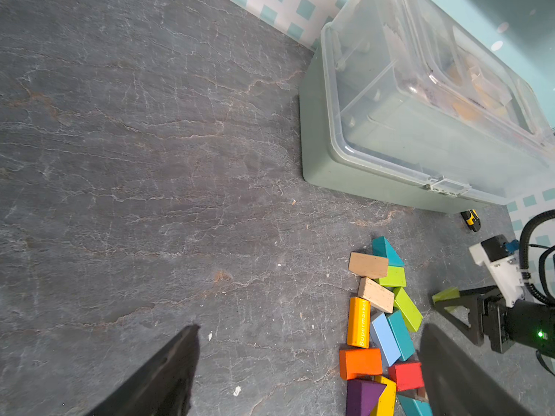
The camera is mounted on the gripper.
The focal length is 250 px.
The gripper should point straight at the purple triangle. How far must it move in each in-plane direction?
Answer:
Right: 6.6cm and down: 23.7cm
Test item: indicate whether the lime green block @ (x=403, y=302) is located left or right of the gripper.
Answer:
Right
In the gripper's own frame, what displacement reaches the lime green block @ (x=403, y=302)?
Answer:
Right: 15.1cm, down: 22.5cm and forward: 22.4cm
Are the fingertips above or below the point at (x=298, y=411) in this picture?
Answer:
Above
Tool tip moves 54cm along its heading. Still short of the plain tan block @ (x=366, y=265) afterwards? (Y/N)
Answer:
N
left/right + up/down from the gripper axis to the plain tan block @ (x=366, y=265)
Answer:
Right: 8.8cm and down: 16.4cm
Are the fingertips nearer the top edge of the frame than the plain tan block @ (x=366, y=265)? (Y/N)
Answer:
N
